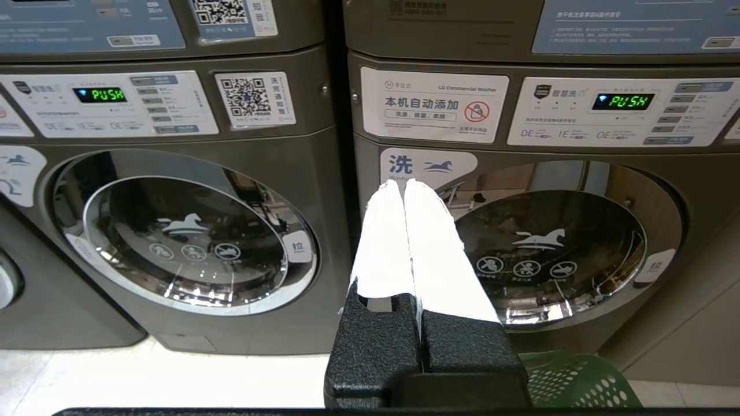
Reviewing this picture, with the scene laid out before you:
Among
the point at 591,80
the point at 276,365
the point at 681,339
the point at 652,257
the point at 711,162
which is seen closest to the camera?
the point at 591,80

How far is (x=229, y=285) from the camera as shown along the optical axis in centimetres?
93.5

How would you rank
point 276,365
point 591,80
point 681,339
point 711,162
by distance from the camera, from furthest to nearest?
point 276,365, point 681,339, point 711,162, point 591,80

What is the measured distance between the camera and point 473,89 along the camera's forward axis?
0.504 m

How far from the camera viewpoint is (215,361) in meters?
1.261

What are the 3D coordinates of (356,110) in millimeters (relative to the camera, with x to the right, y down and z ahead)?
(-24, -153, 568)

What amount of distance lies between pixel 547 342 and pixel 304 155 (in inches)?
33.39

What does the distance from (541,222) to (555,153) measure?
0.177 metres

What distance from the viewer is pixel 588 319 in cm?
93.1

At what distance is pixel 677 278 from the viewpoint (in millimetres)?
850

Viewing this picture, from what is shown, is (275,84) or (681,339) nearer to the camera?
(275,84)

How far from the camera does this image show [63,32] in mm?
475

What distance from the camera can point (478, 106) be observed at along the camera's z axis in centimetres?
52.1

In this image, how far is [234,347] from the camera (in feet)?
3.969

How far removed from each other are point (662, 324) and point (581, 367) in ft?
0.800

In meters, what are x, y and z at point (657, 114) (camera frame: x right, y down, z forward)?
(0.393, -0.134, 0.517)

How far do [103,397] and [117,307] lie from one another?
13.27 inches

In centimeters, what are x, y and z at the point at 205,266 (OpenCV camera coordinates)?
(-39.4, 12.9, 88.2)

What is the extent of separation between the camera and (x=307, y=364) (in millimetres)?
1234

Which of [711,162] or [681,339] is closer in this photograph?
[711,162]

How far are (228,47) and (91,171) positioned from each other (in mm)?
386

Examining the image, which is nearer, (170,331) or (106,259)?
(106,259)

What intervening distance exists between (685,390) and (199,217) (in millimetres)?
1512
